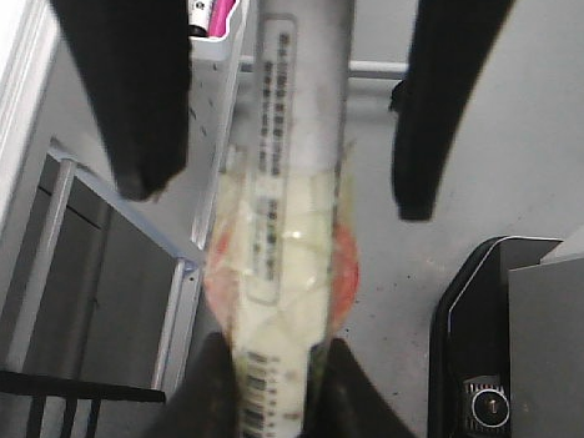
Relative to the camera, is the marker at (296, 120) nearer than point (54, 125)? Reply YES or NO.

YES

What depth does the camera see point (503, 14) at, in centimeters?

7.4 cm

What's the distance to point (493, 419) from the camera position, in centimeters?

77.4 cm

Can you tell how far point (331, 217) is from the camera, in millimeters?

91 mm

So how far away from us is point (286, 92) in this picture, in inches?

3.3 in

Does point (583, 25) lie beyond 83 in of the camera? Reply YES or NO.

NO

